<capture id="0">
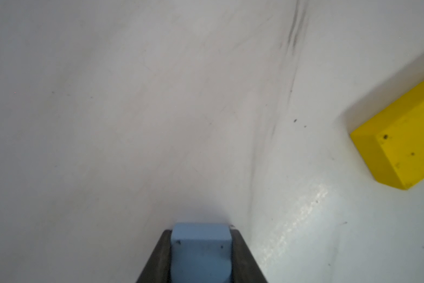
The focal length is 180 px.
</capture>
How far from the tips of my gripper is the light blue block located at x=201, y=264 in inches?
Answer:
Approximately 0.5 inches
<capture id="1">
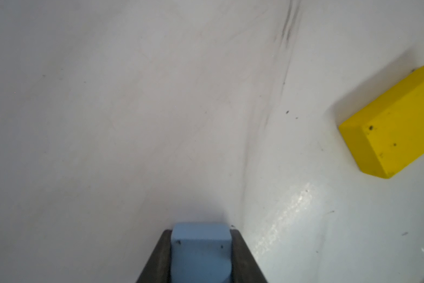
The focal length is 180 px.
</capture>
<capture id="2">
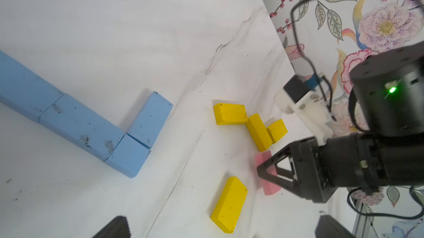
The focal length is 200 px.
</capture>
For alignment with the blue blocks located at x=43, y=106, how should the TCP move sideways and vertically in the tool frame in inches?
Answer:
5.8 inches left / 0.8 inches up
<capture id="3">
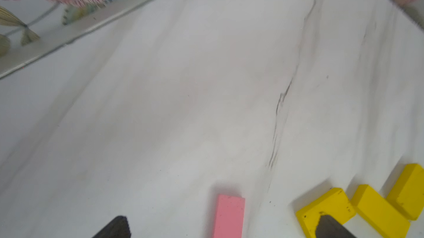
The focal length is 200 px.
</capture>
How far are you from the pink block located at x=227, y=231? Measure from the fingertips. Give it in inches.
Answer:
Approximately 4.6 inches
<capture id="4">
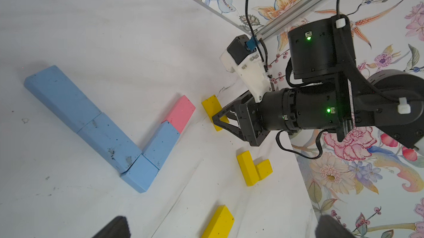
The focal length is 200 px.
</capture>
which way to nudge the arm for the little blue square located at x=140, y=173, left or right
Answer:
Left
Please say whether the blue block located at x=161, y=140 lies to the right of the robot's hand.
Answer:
No
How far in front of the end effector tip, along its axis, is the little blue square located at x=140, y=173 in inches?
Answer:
Approximately 4.4 inches
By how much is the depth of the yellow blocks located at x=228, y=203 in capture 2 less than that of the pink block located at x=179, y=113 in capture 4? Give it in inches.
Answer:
1.9 inches
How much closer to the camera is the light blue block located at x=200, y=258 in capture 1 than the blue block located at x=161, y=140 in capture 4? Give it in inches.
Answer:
7.0 inches
